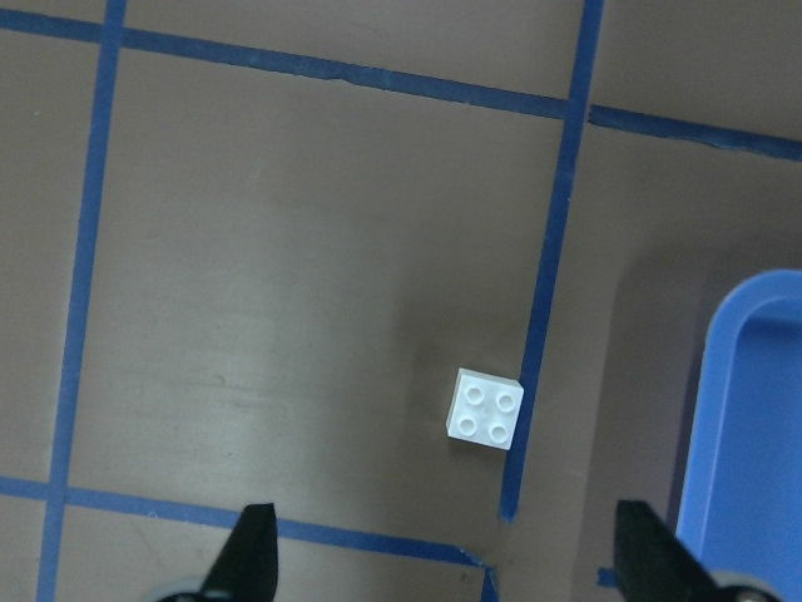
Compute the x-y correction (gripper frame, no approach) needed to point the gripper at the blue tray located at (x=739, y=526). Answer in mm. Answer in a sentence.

Aligning the claw with the blue tray located at (x=739, y=526) in the tool frame takes 168 mm right and 80 mm down.

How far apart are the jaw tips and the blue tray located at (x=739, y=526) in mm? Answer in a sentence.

The gap between the jaw tips and the blue tray is about 237 mm.

